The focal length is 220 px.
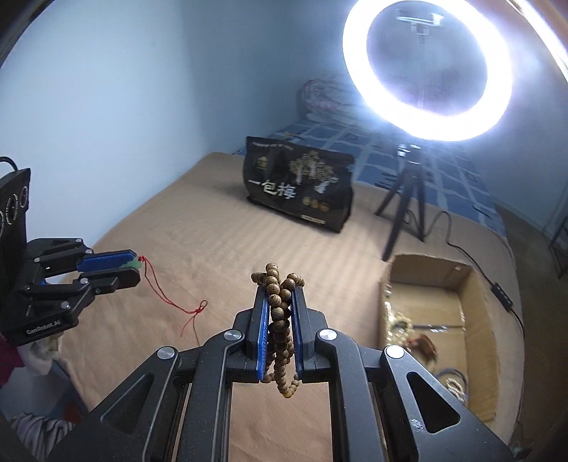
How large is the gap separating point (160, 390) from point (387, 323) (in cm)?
23.2

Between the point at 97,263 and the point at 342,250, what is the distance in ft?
1.181

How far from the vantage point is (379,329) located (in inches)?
10.18

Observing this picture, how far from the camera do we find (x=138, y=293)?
32.1 centimetres

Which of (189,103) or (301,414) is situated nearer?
(301,414)

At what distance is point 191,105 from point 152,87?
0.154 meters

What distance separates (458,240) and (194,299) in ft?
1.803

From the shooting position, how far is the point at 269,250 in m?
0.385

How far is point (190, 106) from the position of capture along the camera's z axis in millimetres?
545

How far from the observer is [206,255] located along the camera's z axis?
38.2 centimetres

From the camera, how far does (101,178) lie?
0.396 meters

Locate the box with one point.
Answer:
(478,309)

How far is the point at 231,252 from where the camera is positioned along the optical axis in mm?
385

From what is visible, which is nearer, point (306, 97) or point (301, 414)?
point (301, 414)

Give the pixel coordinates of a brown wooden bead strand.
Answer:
[279,320]

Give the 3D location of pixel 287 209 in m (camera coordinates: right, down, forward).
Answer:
(0.015, -0.054, 0.442)

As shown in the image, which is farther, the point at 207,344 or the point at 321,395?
the point at 321,395

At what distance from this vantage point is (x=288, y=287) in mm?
115

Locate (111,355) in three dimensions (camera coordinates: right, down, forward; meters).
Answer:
(-0.270, 0.190, 0.232)
